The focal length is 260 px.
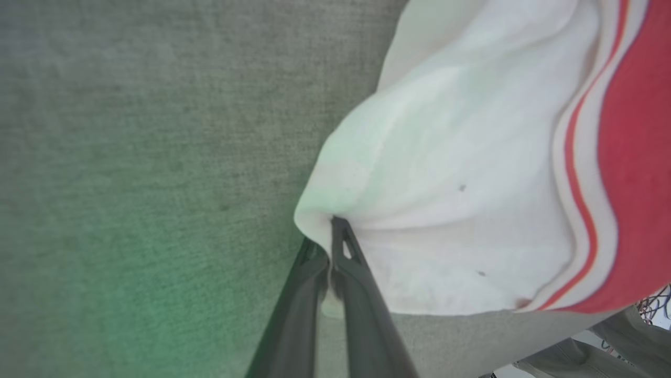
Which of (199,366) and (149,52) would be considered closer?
(149,52)

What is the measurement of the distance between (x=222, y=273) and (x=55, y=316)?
52mm

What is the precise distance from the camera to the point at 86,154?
66 mm

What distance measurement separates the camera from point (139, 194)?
2.92 inches

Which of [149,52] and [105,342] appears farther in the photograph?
[105,342]

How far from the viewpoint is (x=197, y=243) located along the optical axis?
0.085 meters

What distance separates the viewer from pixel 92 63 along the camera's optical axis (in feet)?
0.198

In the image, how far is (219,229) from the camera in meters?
0.086

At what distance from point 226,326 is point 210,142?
0.231 ft

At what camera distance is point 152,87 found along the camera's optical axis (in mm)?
67

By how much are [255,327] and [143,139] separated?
79 millimetres

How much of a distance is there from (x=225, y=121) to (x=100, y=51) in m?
0.033

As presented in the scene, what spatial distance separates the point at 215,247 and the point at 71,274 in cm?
4.2

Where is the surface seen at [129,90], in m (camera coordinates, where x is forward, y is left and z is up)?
(0.066, 0.054, 0.024)

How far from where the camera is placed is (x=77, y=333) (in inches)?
3.15

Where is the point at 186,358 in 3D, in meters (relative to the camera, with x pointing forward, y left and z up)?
(0.097, 0.058, -0.068)

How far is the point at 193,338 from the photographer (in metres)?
0.094

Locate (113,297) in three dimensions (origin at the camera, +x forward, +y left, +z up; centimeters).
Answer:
(8.1, 7.2, -3.8)

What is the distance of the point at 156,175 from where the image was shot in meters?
0.074

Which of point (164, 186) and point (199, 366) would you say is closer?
point (164, 186)

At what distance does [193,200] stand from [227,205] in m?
0.010
